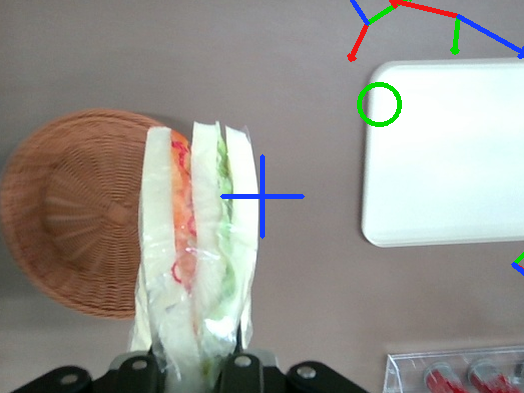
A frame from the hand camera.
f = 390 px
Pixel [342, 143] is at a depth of 558 mm.
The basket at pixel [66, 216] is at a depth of 540 mm.
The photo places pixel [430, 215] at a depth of 600 mm.
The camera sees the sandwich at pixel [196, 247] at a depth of 151 mm.
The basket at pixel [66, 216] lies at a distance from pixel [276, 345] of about 388 mm.
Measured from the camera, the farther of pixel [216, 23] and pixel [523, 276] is pixel [523, 276].
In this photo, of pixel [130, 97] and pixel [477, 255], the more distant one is pixel [477, 255].
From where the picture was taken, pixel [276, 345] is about 646 mm away.
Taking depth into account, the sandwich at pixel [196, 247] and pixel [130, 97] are 422 mm apart.
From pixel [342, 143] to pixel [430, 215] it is 181 mm.
